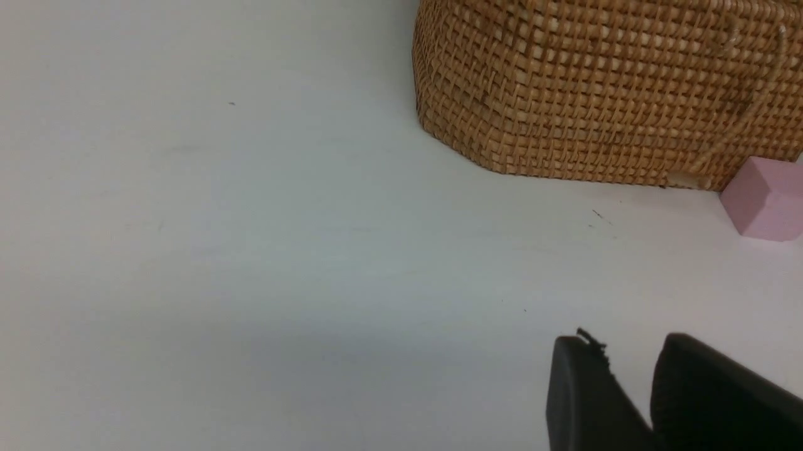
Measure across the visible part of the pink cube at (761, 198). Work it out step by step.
Physical size ≈ 4.7 cm
Edges: (761, 158), (761, 238)
Size in pixels = 238 - 158 = 80 px
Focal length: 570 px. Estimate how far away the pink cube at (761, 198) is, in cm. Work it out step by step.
Depth = focal length · physical size / size in pixels = 570 · 4.7 / 80 = 33.5 cm
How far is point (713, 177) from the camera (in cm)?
35.0
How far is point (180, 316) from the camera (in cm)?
23.1
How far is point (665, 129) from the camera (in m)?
0.32
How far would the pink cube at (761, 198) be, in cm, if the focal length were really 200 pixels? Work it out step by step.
Depth = focal length · physical size / size in pixels = 200 · 4.7 / 80 = 11.8 cm
